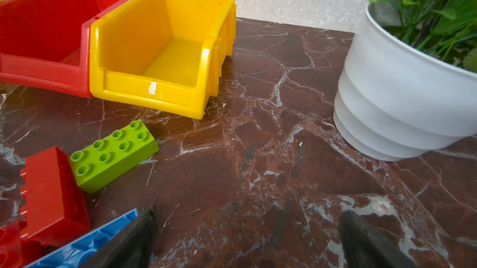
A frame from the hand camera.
Q1. Cropping away the half of the image without the lime green brick at (113, 156), which half would be kept, left or right?
A1. Left

Q2. Which vertical edge of the frame is the closest one to the lime green brick at (113, 156), left or right?
A2. Left

Q3. If the plant pot at (403, 99) had to be moved to sit on the centre marker, should it go left or right?
A3. Left

Q4. Gripper yanks the red brick at (55, 197) sideways, camera view: which way does it go, left or right?
A4. Right

